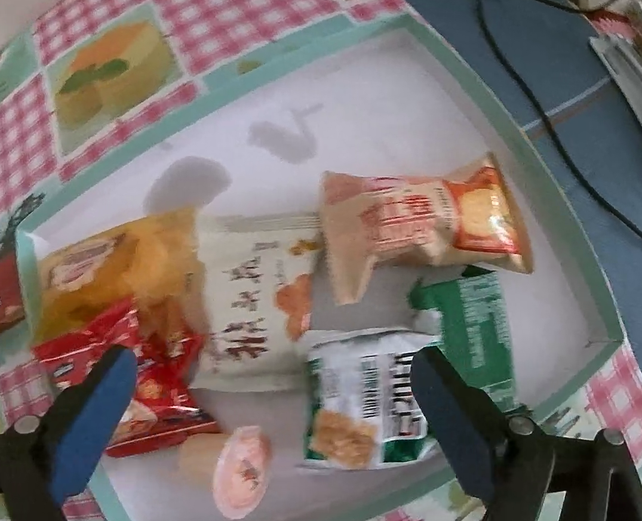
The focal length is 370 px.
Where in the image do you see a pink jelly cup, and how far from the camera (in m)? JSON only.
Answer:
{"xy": [239, 471], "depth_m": 0.140}

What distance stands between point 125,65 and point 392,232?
23.3 centimetres

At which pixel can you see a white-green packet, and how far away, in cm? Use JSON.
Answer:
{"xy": [359, 409], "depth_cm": 14.0}

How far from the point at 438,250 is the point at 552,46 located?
0.21 m

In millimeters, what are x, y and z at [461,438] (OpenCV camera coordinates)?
(34, 42, 75)

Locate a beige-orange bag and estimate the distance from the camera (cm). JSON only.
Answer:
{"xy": [414, 224], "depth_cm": 14.3}

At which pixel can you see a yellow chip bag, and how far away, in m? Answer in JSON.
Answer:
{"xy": [121, 265], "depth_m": 0.146}

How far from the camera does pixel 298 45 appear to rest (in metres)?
0.21

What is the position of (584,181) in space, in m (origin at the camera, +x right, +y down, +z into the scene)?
(0.168, -0.046, 0.184)

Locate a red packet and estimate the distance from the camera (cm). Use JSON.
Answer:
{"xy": [150, 379], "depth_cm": 15.5}

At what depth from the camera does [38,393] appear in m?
0.18

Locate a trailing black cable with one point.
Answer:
(555, 136)

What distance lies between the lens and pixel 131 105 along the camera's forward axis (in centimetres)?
21.3

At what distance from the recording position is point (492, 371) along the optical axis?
0.14 m

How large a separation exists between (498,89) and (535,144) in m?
0.04

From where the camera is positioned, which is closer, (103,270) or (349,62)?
(103,270)

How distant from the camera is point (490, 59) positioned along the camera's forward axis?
0.20 m

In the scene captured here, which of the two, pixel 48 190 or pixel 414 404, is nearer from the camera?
pixel 414 404

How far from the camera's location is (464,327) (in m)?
0.15

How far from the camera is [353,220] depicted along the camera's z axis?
0.15 meters

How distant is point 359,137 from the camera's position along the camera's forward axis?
196 millimetres

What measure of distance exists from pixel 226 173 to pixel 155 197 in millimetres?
45
